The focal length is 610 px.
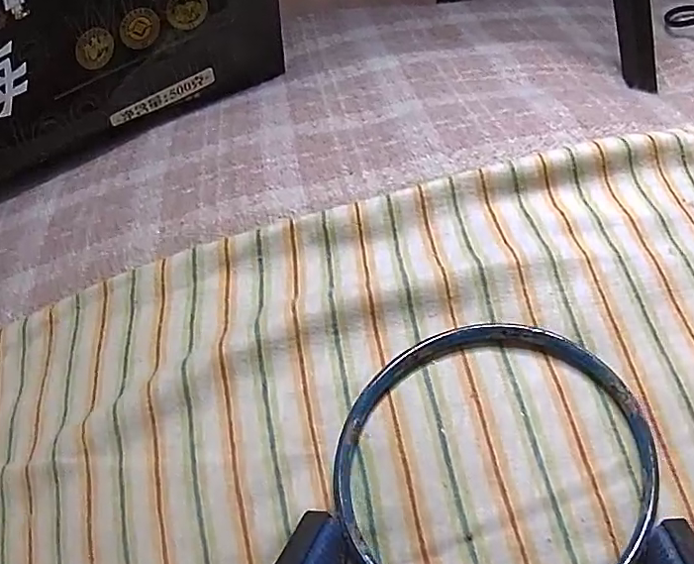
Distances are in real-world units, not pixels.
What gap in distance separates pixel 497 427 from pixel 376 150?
0.365 ft

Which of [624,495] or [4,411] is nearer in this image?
[624,495]

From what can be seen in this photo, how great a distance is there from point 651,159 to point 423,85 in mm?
97

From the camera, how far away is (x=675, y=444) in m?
0.112

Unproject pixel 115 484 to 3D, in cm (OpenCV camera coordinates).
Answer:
(-5.5, 4.3, 12.8)

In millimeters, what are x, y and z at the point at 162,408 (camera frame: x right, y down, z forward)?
(-45, 29, 140)

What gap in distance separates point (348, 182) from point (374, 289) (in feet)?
0.167

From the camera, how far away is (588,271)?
0.147 meters

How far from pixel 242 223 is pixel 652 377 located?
0.408 feet

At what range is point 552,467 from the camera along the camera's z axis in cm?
11.5

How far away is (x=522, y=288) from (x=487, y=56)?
14.0 centimetres

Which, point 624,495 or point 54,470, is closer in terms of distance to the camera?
point 624,495

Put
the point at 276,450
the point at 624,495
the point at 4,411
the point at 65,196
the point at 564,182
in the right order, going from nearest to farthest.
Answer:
the point at 624,495, the point at 276,450, the point at 4,411, the point at 564,182, the point at 65,196

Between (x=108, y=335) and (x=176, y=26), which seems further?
(x=176, y=26)

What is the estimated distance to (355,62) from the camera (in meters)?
0.254

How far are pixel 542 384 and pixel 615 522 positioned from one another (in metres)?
0.036

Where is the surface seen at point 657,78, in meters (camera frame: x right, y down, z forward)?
(0.125, -0.090, 0.224)

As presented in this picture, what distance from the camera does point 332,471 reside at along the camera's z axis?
0.123 metres

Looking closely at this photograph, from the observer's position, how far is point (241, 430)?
0.133 metres

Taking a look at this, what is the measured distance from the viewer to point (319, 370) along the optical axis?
0.462ft

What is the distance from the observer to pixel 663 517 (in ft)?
0.333

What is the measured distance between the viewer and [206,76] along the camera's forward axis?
244 millimetres

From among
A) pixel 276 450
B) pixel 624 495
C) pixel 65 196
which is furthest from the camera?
pixel 65 196
